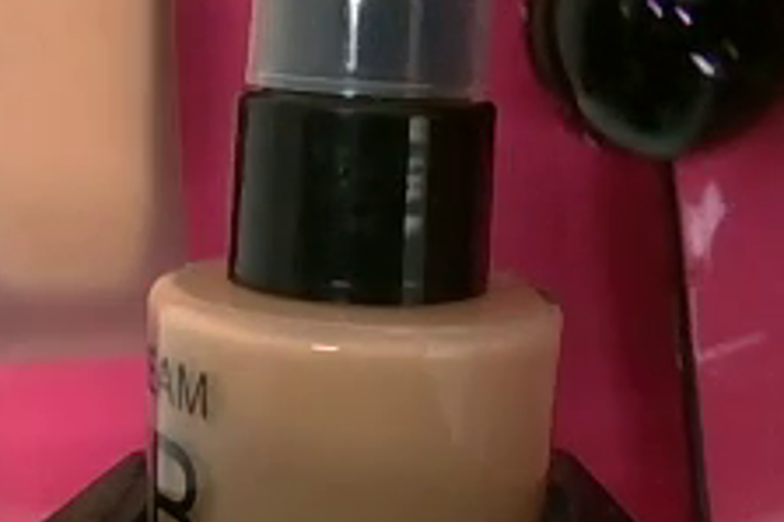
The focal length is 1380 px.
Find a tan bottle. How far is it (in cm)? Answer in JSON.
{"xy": [348, 376], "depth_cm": 10.6}
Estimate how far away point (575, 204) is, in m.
0.22
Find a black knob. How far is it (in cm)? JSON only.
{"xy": [666, 19], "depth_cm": 13.4}
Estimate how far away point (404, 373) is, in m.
0.11
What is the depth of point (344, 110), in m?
0.11
